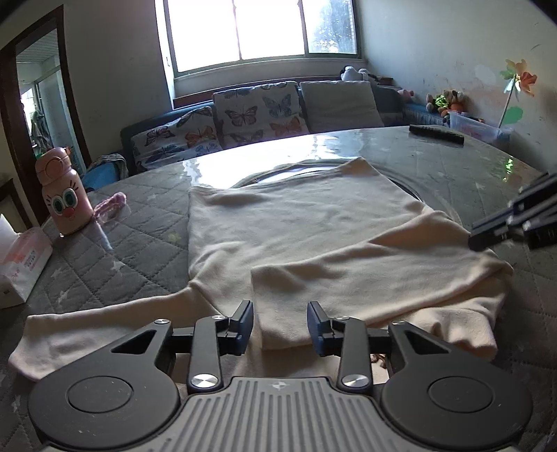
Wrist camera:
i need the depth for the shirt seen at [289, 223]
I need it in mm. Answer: 297 mm.
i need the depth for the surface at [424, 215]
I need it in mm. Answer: 229 mm.
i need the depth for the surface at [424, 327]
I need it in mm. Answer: 143 mm.
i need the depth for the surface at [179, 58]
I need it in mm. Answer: 1981 mm.
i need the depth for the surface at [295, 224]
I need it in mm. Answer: 292 mm.
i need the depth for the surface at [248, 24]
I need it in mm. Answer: 1949 mm.
